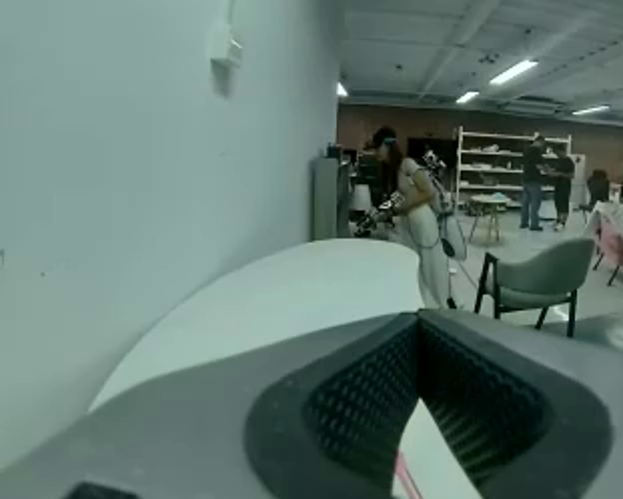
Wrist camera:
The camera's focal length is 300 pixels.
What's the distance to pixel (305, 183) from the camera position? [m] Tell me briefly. The depth of pixel (305, 183) is 1.70m.
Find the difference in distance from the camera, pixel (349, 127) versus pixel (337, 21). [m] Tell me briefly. Taking pixel (337, 21) as the reference, pixel (349, 127) is farther away by 2.80m.
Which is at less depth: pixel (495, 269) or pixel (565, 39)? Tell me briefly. For pixel (495, 269) versus pixel (565, 39), closer to the camera is pixel (495, 269).
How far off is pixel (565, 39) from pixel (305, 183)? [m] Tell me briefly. Measured in 3D, the distance from pixel (305, 183) to pixel (565, 39) is 3.61m.
